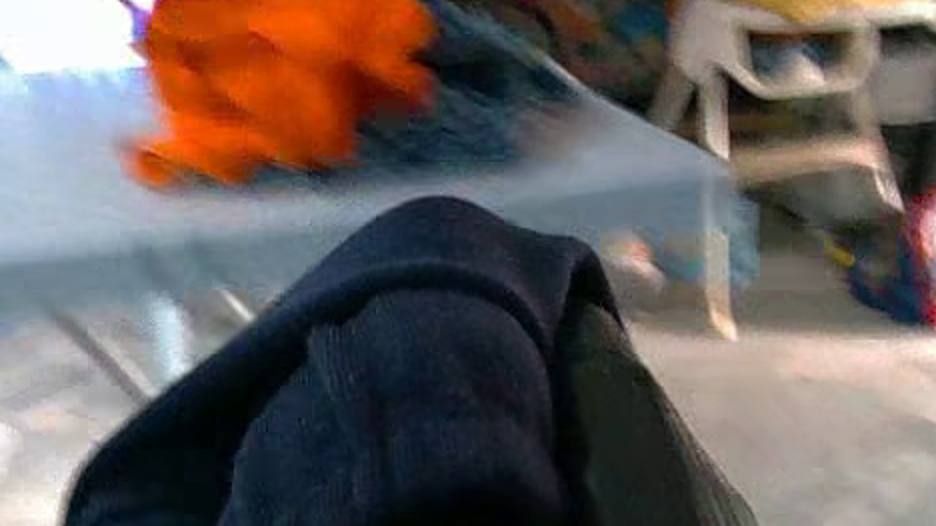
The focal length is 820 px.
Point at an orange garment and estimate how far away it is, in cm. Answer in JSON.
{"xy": [277, 51], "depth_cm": 51.5}
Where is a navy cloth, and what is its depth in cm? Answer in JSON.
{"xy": [371, 423], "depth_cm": 6.4}
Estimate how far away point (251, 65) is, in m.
0.519
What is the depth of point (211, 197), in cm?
53.8
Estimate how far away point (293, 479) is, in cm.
6.5
